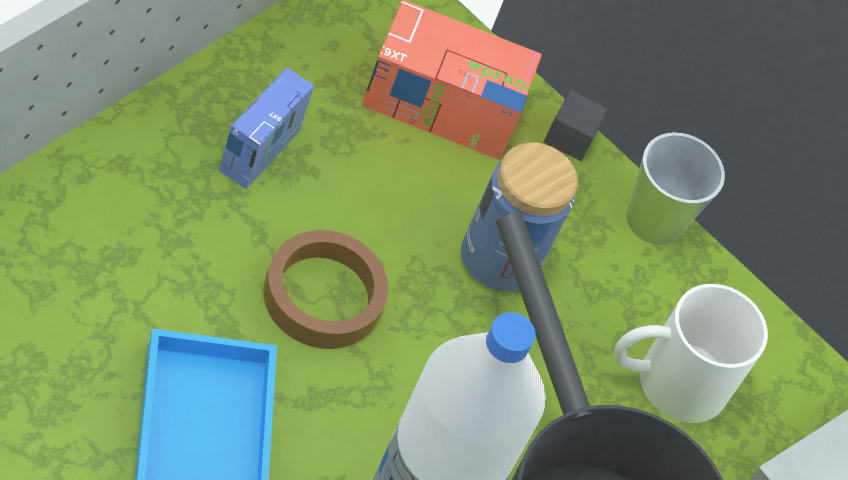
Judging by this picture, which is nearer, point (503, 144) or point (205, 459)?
point (205, 459)

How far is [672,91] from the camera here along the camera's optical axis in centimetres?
240.3

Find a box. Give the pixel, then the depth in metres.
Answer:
(266,128), 1.843 metres

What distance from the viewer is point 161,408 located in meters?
1.751

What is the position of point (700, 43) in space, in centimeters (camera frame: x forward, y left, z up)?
(233.3, -28.7, 20.4)

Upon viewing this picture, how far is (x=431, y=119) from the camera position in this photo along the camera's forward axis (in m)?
1.950

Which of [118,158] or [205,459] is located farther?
[118,158]

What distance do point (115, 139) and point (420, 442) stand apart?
466mm

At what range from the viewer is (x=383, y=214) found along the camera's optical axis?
1906 mm

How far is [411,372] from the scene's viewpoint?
1826mm

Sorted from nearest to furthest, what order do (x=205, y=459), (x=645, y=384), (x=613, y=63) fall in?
1. (x=205, y=459)
2. (x=645, y=384)
3. (x=613, y=63)

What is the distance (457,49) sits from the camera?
1930 mm

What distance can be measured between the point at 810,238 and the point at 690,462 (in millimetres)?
672

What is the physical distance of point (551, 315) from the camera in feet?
5.757

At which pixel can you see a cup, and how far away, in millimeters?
(673, 186), 1965 millimeters

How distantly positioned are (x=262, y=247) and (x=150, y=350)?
0.155 metres

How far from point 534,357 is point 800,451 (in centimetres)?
23.0

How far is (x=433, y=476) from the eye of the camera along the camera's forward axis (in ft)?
5.184

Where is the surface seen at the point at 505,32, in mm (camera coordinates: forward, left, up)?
(2553, -92, 235)
